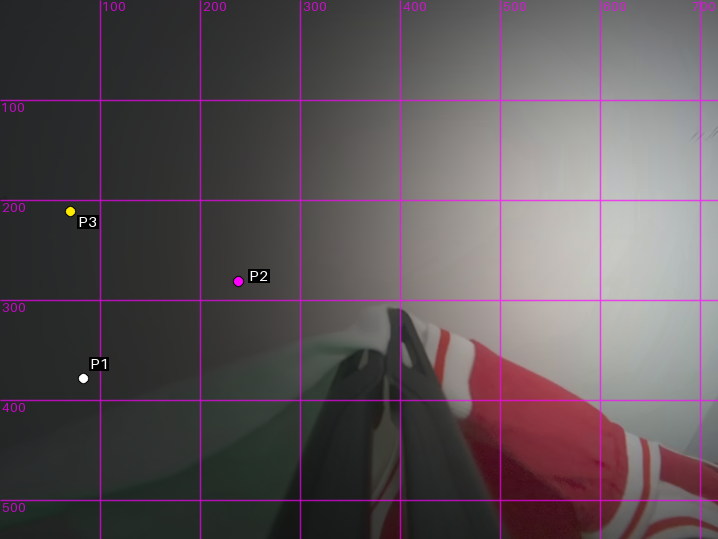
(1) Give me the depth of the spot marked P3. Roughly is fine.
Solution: roughly 0.29 metres
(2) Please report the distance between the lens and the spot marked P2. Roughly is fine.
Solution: roughly 0.30 metres
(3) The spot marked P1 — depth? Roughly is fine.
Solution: roughly 0.28 metres
